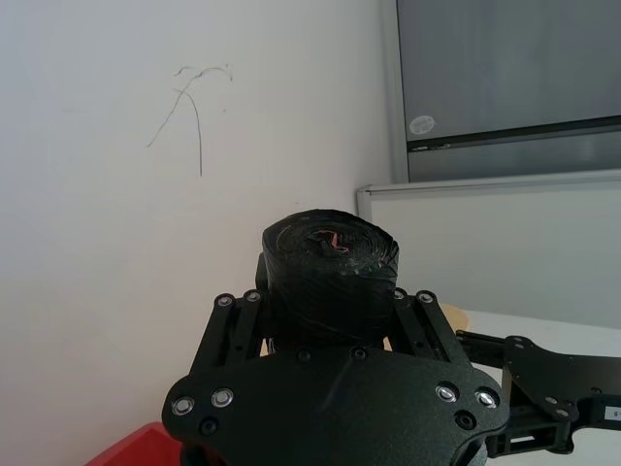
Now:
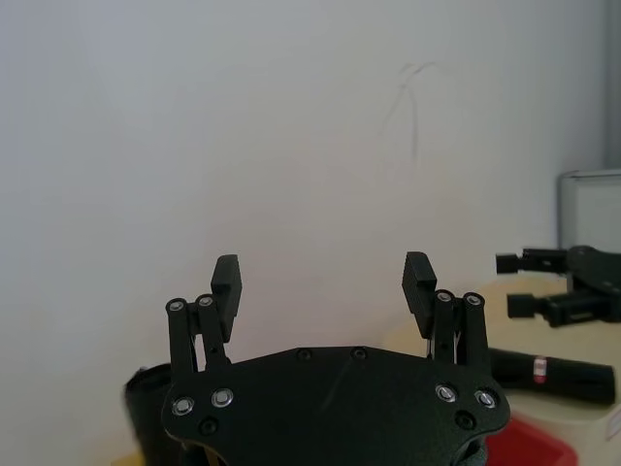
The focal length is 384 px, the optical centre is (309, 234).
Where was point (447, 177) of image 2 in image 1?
[244, 195]
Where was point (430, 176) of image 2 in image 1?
[223, 195]
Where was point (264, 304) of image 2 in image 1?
out of view
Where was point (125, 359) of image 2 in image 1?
out of view
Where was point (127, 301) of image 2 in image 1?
out of view
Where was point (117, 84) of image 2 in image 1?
out of view
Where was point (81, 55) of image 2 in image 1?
out of view
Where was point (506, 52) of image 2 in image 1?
[299, 67]
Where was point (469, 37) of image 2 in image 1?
[258, 45]
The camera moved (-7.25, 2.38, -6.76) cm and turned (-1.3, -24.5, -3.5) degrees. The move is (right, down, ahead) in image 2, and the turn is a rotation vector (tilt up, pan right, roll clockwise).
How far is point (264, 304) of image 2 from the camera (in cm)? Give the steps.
Same point in image 1: out of view, so can't triangulate
Depth ~ 45.7 cm
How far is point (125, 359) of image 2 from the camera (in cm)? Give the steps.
Same point in image 1: out of view, so can't triangulate
Depth ~ 36.5 cm
